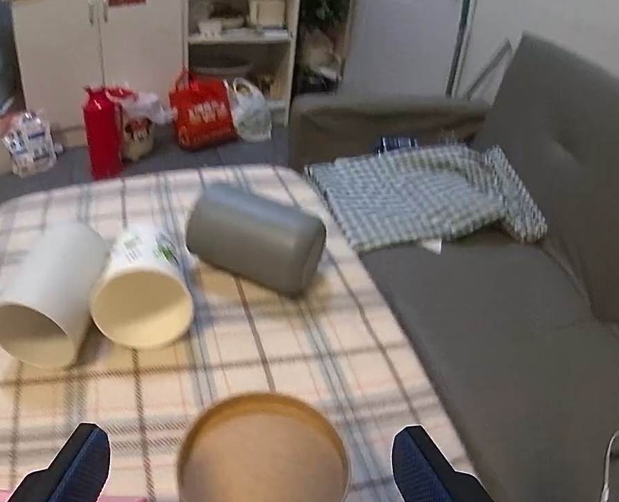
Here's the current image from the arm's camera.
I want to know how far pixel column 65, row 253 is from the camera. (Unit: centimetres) 27 centimetres.
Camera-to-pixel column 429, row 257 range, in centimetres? 78 centimetres.
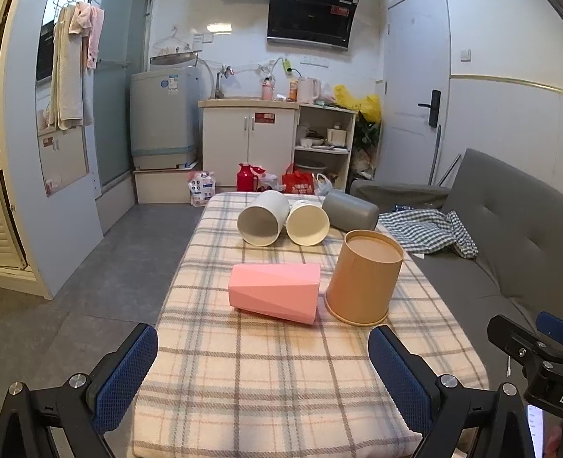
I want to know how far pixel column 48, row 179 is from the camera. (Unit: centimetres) 79 centimetres.
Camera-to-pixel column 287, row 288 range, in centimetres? 25 centimetres.
